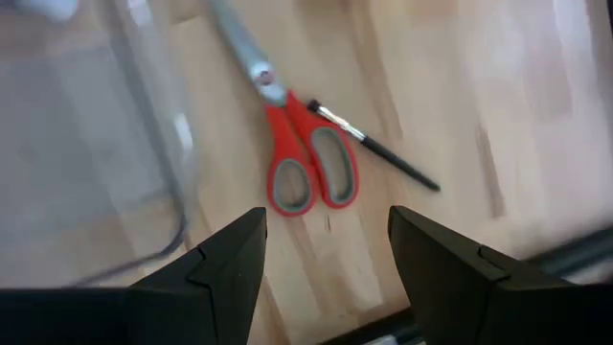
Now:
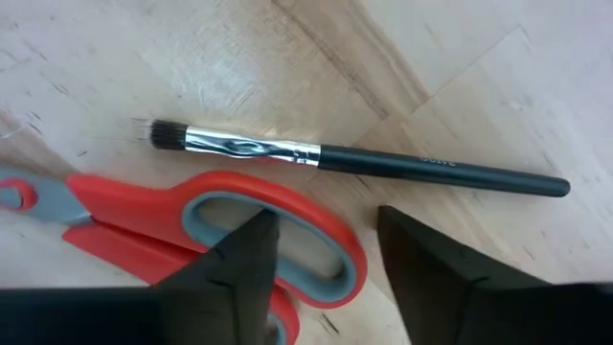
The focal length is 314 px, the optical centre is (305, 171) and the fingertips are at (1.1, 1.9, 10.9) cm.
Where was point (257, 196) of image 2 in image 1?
[338, 136]
